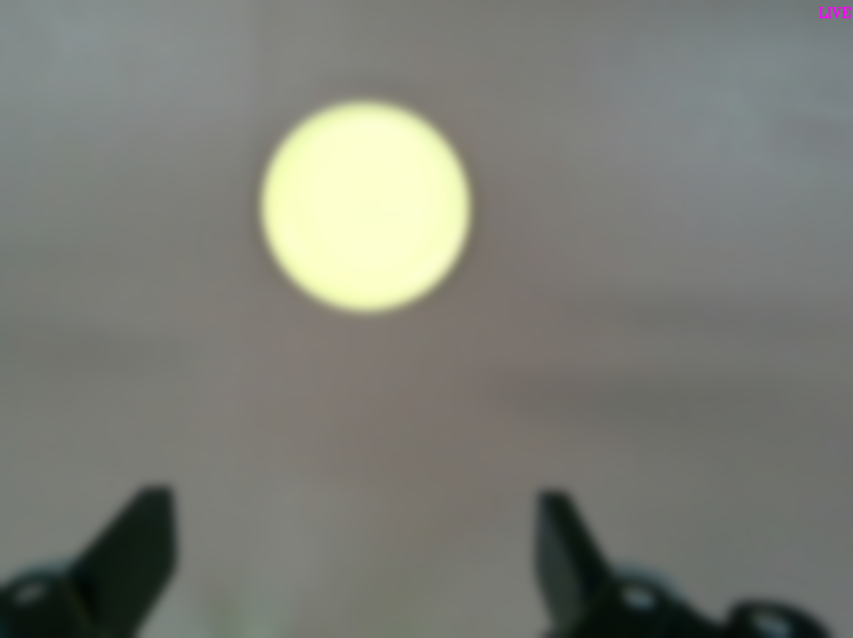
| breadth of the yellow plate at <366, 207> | 185 millimetres |
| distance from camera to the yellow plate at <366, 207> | 560 millimetres |
